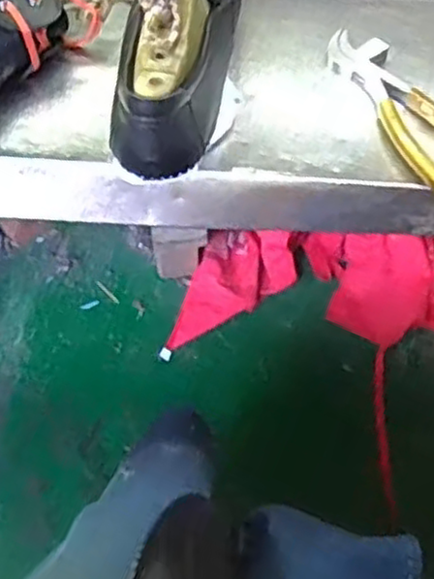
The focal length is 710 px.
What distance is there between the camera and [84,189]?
1.758ft

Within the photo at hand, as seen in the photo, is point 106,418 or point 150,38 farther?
point 106,418

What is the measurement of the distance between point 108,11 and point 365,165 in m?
0.244

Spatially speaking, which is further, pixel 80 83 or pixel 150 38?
pixel 80 83

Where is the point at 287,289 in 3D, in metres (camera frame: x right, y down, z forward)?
(0.117, -0.001, 1.191)

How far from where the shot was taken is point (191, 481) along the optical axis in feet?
1.866

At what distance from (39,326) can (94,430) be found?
20.6 cm

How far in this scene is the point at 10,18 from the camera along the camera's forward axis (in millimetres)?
514

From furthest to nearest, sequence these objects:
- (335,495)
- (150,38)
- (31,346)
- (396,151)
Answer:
(31,346) → (335,495) → (396,151) → (150,38)

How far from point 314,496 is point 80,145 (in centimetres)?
70.8

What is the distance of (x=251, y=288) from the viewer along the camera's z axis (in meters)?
1.194

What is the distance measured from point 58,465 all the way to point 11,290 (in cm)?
31.8

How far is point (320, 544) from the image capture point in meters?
0.595

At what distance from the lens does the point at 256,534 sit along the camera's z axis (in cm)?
61.6

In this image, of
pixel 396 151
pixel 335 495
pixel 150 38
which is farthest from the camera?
pixel 335 495

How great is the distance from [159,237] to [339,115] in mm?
630

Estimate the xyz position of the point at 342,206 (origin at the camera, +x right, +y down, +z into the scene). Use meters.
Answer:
(0.093, -0.062, 0.529)

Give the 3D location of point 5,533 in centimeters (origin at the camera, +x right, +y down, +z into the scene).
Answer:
(-30.2, 34.6, 102.6)

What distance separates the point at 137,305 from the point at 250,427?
0.918ft

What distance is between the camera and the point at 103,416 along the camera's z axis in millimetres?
1117

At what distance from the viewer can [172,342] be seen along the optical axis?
1171mm

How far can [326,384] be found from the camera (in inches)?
44.21

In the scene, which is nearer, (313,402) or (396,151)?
(396,151)
